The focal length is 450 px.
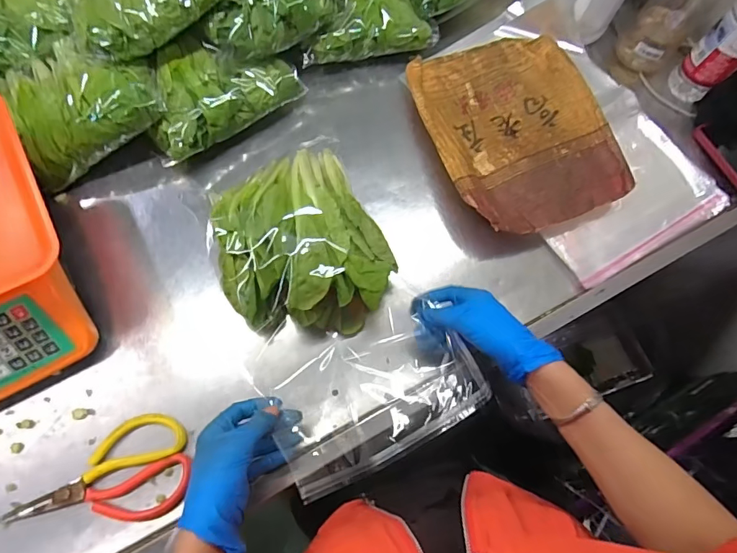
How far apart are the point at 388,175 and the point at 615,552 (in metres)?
0.468

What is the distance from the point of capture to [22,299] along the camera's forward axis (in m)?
0.435

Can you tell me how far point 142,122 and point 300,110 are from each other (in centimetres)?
21.0

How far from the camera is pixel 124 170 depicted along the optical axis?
586mm

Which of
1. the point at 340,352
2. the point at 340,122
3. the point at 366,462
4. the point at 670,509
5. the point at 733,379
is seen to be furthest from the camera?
the point at 733,379

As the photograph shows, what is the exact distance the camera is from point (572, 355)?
0.974 meters

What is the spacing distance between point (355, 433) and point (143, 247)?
344 mm

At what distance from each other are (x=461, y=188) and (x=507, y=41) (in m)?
0.296

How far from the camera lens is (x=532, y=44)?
26.08 inches

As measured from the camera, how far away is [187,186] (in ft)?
1.914

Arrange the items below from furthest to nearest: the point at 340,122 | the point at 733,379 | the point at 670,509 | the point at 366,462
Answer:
the point at 733,379
the point at 340,122
the point at 366,462
the point at 670,509

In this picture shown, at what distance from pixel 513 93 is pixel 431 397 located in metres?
0.454

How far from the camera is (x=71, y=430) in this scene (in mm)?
472

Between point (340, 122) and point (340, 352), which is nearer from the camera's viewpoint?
point (340, 352)

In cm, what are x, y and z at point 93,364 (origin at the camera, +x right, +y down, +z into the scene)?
(-30.8, 9.8, 49.8)

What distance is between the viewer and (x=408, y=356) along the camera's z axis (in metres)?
0.515

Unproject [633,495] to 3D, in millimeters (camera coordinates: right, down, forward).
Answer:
(216, 179, 364)

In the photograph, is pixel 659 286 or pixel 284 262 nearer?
pixel 284 262

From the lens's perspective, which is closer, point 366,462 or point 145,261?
point 366,462

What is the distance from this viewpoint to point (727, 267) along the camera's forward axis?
2.714 ft

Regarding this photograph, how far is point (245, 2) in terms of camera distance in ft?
1.752

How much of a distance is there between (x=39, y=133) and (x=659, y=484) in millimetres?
716

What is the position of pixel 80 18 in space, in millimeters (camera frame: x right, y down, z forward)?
(-331, -297, 511)
